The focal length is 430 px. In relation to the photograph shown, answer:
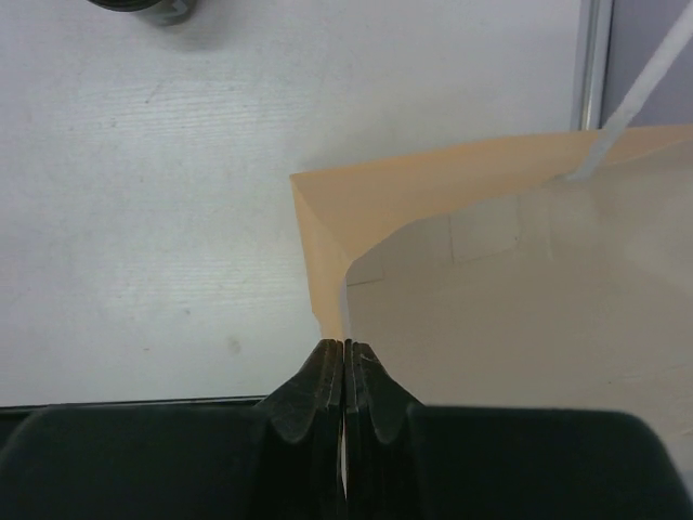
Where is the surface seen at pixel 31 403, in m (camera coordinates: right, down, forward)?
(-0.323, 0.150, 0.435)

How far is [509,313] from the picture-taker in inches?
12.82

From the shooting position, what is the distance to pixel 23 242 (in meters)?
0.393

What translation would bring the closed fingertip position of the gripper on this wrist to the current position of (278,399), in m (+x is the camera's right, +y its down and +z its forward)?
(-0.010, 0.008, -0.068)

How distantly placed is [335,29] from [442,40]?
0.095m

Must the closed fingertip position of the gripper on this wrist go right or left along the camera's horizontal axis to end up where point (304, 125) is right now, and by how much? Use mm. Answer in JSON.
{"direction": "left", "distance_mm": 32}

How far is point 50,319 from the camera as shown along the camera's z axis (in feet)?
1.357

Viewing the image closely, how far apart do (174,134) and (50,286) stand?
0.630ft

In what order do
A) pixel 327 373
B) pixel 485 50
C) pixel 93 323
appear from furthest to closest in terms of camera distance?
pixel 93 323
pixel 485 50
pixel 327 373

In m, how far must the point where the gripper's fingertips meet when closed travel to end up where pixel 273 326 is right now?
0.294

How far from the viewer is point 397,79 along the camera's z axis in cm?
37.9

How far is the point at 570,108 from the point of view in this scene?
1.295 ft

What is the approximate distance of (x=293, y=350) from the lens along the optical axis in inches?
17.28

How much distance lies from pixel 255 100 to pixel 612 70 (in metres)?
0.331

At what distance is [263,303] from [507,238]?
23.5 centimetres

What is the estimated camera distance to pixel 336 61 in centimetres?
37.2

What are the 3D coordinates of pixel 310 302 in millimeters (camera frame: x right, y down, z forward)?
(-33, 44, 421)

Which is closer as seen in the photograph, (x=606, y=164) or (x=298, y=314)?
(x=606, y=164)

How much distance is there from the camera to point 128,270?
1.334 feet

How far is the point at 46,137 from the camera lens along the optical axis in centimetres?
37.2

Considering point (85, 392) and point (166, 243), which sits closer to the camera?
point (166, 243)

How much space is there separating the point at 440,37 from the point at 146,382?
17.25 inches

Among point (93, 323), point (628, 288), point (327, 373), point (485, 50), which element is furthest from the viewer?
point (93, 323)

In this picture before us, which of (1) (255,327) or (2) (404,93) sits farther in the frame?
(1) (255,327)

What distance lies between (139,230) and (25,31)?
7.21 inches

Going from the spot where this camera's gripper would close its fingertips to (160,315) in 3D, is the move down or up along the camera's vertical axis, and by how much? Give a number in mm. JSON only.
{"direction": "down", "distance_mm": 38}

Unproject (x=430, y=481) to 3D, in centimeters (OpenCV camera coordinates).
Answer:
(0.6, 1.5, 2.9)
